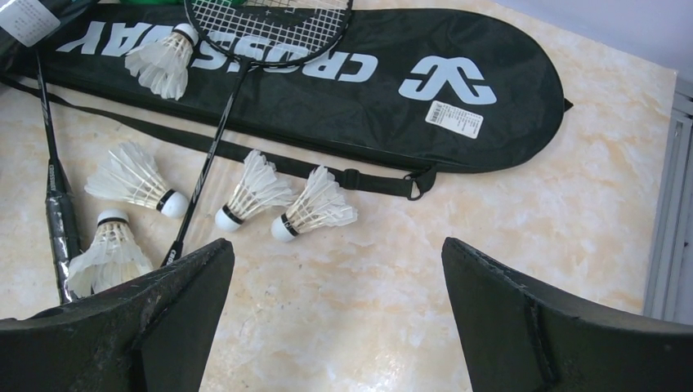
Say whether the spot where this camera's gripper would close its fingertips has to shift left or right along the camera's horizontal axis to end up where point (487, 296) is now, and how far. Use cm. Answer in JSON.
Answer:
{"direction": "right", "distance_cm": 4.6}

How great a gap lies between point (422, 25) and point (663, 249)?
1.265 feet

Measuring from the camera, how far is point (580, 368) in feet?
0.209

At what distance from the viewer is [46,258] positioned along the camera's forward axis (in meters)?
0.348

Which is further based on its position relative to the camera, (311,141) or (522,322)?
(311,141)

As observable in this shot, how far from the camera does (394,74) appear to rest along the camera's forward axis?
42.7 centimetres

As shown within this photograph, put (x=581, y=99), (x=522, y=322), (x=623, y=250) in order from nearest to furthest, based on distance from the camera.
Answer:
(x=522, y=322), (x=623, y=250), (x=581, y=99)

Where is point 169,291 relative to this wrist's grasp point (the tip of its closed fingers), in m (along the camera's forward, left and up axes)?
(-0.053, 0.044, -0.005)

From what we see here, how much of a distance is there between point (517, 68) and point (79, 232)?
0.520 metres

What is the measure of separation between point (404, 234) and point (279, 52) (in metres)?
0.259

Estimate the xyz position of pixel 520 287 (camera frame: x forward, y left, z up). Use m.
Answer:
(0.093, -0.046, -0.023)

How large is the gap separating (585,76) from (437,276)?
0.341m

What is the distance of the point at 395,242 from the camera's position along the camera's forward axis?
37.3 cm

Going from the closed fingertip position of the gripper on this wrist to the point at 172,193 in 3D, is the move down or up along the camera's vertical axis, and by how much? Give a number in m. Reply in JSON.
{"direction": "up", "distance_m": 0.026}

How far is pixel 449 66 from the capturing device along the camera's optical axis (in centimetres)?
43.1

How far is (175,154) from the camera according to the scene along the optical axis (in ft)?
1.286

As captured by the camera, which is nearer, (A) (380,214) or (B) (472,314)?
(B) (472,314)

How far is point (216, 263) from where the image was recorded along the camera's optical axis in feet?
0.424

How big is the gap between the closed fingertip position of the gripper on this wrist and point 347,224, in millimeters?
228

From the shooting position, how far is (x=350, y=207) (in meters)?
0.329

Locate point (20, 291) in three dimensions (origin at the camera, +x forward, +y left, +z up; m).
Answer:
(0.337, 0.315, -0.090)

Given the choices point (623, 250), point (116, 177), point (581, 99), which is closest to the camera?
point (116, 177)

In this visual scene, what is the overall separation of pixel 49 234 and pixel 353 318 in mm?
305

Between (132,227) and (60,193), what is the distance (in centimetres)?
7.3

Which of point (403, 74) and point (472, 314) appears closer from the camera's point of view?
point (472, 314)

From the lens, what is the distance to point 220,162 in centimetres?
39.2

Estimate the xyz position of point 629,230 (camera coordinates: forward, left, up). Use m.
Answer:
(0.393, -0.318, -0.036)
